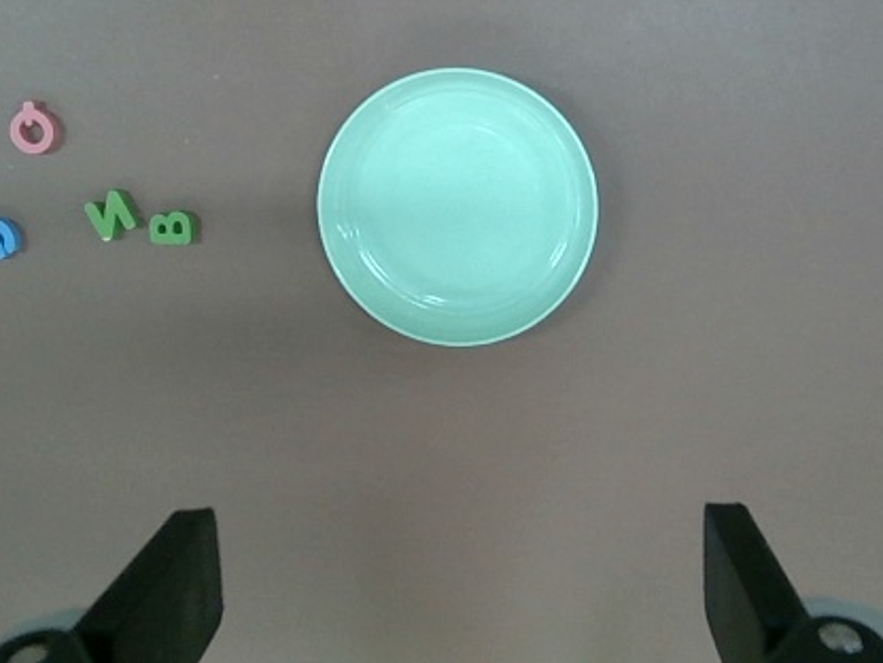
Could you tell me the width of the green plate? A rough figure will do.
~199 mm
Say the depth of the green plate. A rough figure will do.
~602 mm
